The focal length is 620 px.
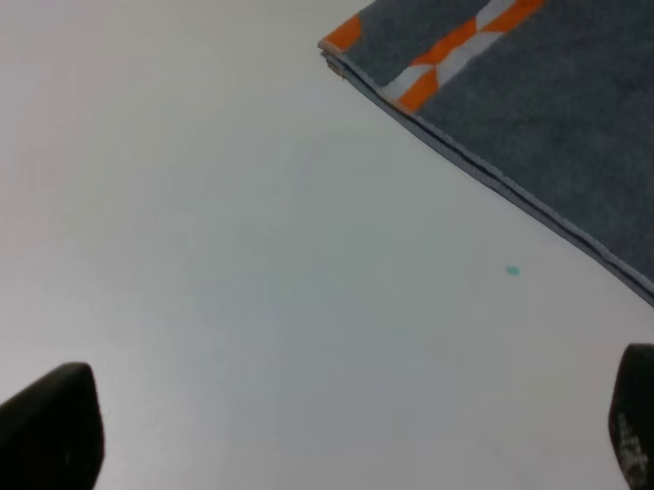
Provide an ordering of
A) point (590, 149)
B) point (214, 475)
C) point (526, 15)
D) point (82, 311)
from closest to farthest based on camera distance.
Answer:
point (214, 475) → point (82, 311) → point (590, 149) → point (526, 15)

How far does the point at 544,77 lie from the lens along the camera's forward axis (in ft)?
1.577

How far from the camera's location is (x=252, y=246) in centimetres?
40.6

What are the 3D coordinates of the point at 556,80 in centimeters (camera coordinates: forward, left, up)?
(48.0, -17.7, 12.4)

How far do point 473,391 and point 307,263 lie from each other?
5.07 inches

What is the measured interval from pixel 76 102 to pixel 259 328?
22.0cm

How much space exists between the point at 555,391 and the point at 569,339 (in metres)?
0.037

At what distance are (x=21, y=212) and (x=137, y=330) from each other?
11.4 centimetres

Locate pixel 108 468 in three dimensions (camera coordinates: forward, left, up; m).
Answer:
(0.329, 0.114, -0.119)

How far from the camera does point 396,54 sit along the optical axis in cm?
47.8

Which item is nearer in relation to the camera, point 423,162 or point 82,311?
point 82,311

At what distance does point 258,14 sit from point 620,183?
31.1 centimetres

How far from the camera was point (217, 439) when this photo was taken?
34.2 centimetres

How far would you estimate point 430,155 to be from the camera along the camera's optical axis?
458 mm

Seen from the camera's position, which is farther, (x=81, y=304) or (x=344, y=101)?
(x=344, y=101)

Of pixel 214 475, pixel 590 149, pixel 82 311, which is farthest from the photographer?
pixel 590 149

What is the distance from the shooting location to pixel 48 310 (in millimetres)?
370

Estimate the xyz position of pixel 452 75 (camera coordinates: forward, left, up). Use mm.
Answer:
(473, -96, 126)

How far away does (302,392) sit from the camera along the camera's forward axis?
0.359 metres

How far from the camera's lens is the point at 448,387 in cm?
36.9

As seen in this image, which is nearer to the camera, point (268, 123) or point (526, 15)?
point (268, 123)

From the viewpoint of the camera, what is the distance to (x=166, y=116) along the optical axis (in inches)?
17.85

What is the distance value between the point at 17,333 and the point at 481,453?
0.273 m
